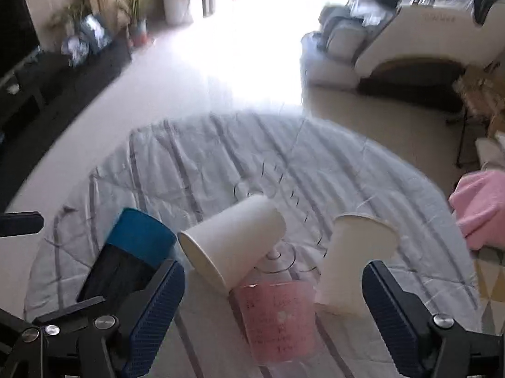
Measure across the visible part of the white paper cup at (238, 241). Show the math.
Real size ~ 5.6 cm
Edge pixels: (213, 216), (258, 261)
Size in pixels = sqrt((258 - 213)**2 + (261 - 216)**2) = 64 px
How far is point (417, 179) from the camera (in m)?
0.364
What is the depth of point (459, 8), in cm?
104.5
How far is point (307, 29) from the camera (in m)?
2.143
